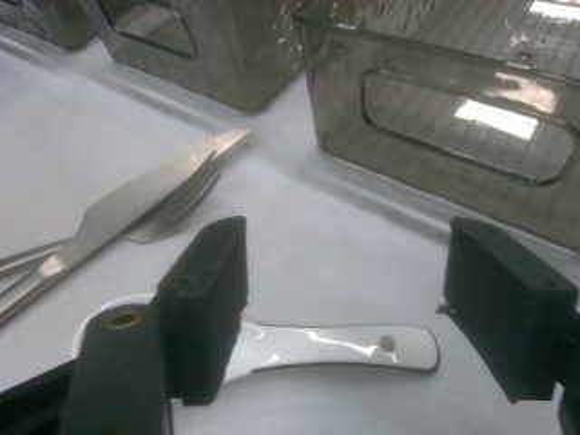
the spot at column 251, row 38 vs the spot at column 8, row 374 depth delta: 4.0 cm
the spot at column 37, row 93 vs the spot at column 459, row 336 depth delta: 14.9 cm
the spot at column 120, row 82 vs the spot at column 481, row 207 depth delta: 11.8 cm
